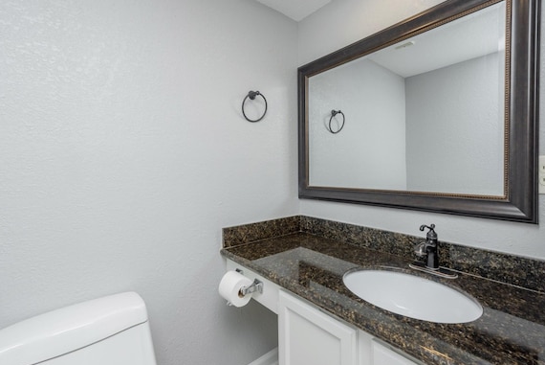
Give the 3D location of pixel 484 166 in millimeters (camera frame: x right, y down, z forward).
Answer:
(823, -63, 981)

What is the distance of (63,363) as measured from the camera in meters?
0.90

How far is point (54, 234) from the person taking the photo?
1020 millimetres

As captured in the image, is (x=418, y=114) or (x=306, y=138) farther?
(x=306, y=138)

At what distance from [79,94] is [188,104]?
1.42 ft

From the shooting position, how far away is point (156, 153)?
1.23 metres

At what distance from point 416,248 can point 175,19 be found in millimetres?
1525

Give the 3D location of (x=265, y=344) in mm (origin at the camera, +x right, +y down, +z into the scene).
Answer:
(-42, 1019, 1657)

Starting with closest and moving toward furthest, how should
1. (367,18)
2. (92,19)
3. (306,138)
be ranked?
1. (92,19)
2. (367,18)
3. (306,138)

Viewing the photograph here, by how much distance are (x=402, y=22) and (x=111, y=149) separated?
1418 millimetres

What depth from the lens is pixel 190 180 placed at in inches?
52.7

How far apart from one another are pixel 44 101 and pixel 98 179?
0.33 m

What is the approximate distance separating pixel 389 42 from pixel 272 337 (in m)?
1.83

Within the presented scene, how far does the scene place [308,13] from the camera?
1650 millimetres

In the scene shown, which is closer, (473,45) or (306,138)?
(473,45)

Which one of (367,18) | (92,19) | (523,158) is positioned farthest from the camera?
(367,18)

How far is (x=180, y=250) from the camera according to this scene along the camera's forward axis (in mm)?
1316

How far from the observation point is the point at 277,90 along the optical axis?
1.66m

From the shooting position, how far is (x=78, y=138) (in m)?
1.06

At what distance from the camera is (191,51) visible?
52.3 inches

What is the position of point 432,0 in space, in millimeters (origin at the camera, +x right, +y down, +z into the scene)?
(694, -786, 1101)

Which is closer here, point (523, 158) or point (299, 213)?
point (523, 158)

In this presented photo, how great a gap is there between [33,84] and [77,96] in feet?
0.41
